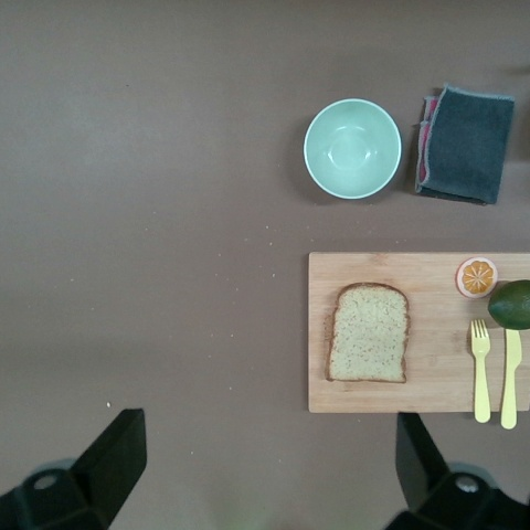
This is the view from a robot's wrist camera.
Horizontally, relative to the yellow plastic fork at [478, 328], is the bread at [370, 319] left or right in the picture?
left
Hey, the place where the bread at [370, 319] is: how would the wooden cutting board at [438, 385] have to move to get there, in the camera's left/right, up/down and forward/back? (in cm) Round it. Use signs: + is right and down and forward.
[-11, -10, -4]
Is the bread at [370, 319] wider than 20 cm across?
no
